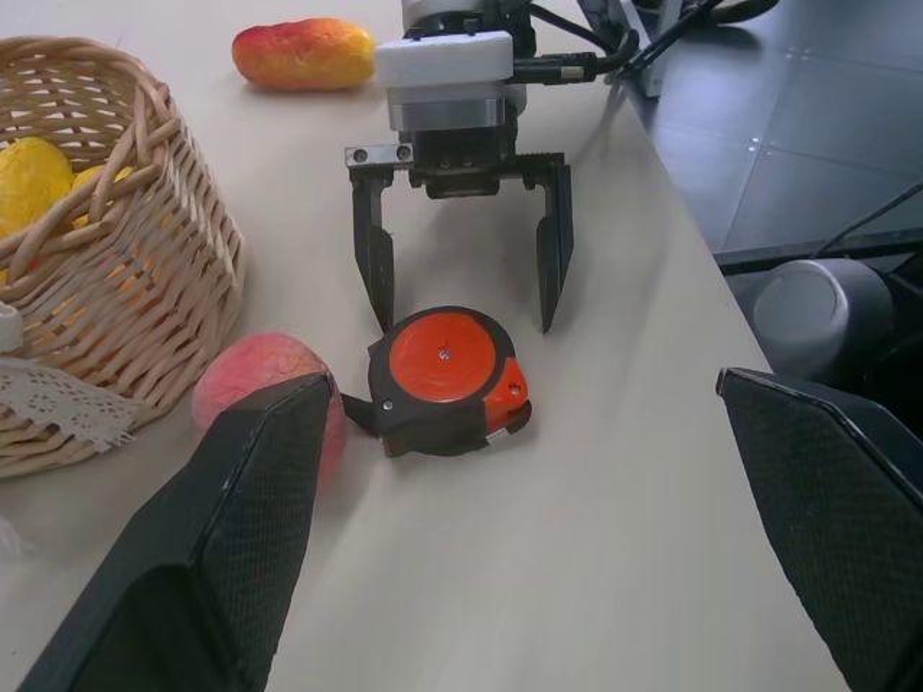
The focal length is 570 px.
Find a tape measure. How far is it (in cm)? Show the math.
Location: (447, 382)
Edges: (407, 318), (457, 455)
Apparent size = √((457 − 407)² + (455 − 318)²) = 146 px
Real size ≈ 6.3 cm
Depth = focal length × real size ÷ apparent size = 570 × 6.3 ÷ 146 = 24.6 cm
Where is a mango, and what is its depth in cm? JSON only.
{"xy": [312, 54], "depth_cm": 41.2}
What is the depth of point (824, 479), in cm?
7.3
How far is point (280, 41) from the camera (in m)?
0.415
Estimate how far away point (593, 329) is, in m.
0.280
